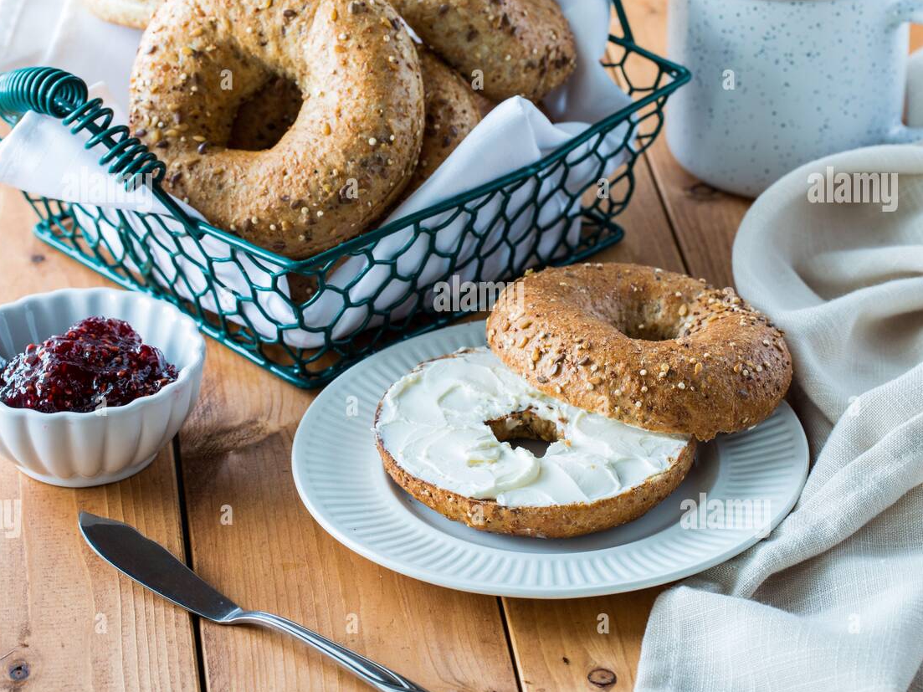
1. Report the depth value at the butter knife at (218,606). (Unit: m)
0.650 metres
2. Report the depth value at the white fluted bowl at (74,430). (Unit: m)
0.667 metres
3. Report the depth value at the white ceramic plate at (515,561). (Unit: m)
0.650 metres
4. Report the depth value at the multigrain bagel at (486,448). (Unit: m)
0.671 metres
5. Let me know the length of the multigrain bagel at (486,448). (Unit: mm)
105 millimetres
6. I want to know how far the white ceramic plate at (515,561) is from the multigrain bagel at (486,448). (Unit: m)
0.043 metres
